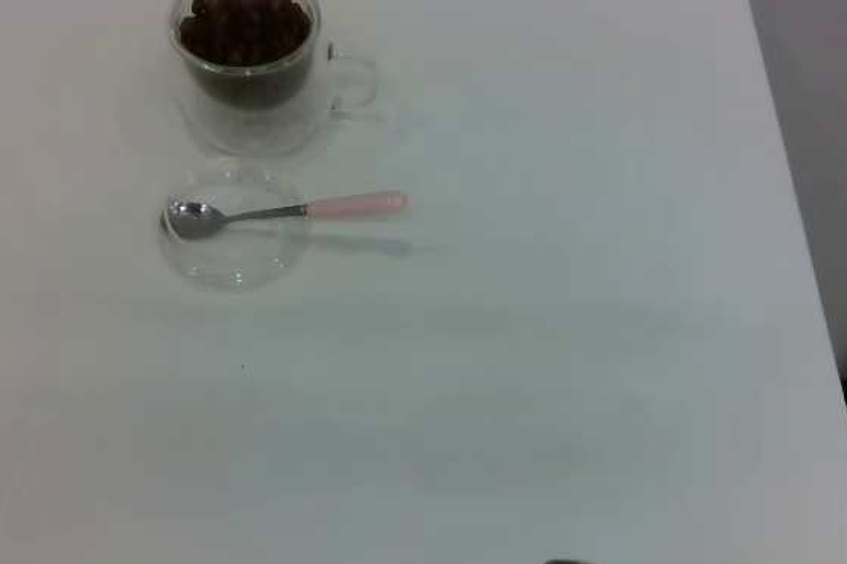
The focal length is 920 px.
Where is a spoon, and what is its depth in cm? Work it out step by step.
Pixel: (192, 219)
Opposite edges: (169, 220), (400, 210)
Apparent span = √((400 − 169)² + (220 − 210)²) = 231 px
True span ≈ 13.6 cm
Depth = focal length × true span / apparent span = 920 × 13.6 / 231 = 54.2 cm
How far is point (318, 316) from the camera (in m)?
0.522
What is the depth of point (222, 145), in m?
0.573
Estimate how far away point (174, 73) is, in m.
0.597
